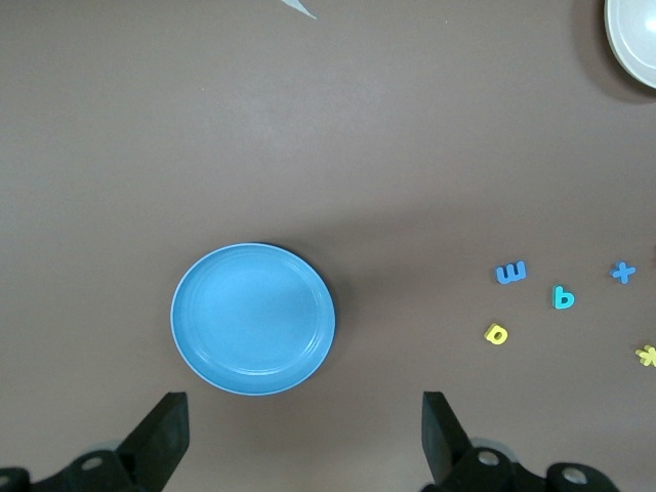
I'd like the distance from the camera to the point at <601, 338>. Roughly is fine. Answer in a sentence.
The range from the camera to the point at <601, 338> is 53 centimeters.
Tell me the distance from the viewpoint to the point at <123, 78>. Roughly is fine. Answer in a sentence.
In this image, the depth of the point at <123, 78> is roughly 44 centimeters.
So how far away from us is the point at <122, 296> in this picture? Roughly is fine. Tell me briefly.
The point at <122, 296> sits 49 centimeters from the camera.
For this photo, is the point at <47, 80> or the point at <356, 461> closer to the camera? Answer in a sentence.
Of the point at <47, 80> and the point at <356, 461>, the shallower in depth is the point at <47, 80>.
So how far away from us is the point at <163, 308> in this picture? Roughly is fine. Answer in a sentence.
The camera is separated from the point at <163, 308> by 50 centimeters.
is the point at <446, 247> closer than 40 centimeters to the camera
no
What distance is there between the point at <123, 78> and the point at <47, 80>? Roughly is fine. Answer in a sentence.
The vector from the point at <123, 78> to the point at <47, 80> has a length of 8 centimeters.
